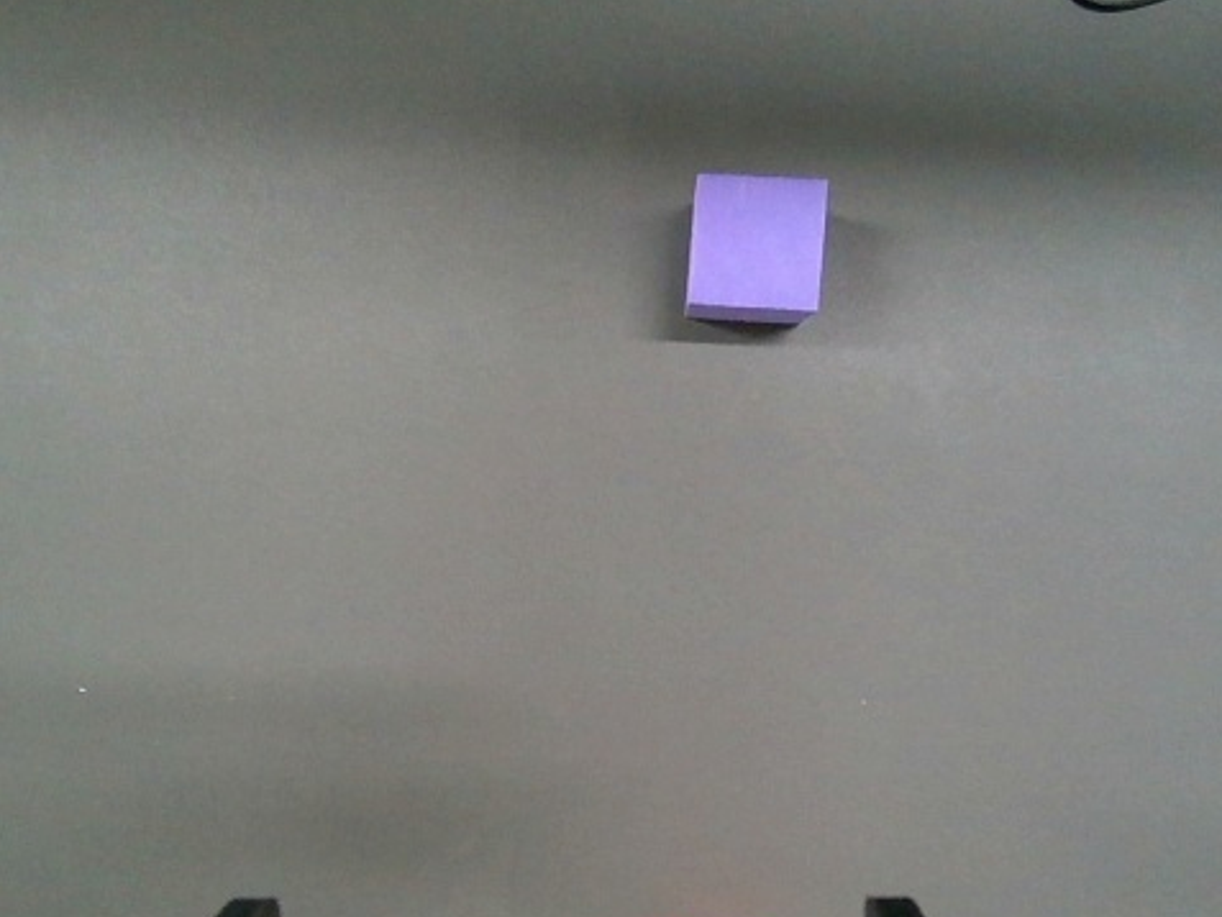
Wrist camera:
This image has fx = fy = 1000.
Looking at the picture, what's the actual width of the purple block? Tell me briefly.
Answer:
The real width of the purple block is roughly 6.0 cm.
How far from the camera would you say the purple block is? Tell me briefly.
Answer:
The depth of the purple block is 46.2 cm.
